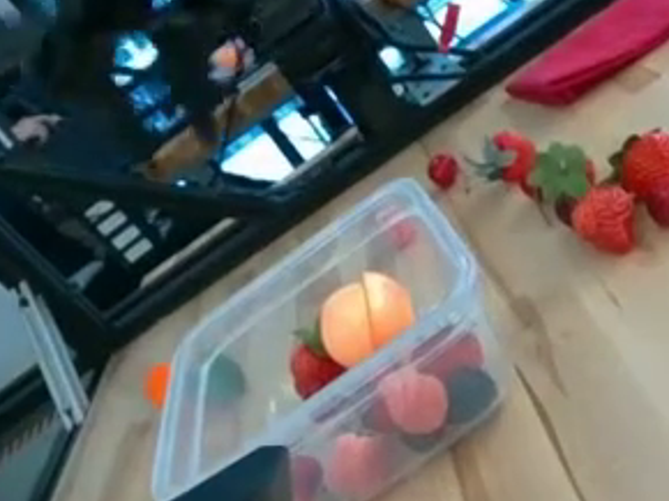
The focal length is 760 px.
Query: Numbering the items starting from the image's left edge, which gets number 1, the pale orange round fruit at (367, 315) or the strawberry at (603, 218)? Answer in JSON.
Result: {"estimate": "the pale orange round fruit"}
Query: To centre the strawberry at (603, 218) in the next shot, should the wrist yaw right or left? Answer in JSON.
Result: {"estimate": "right"}
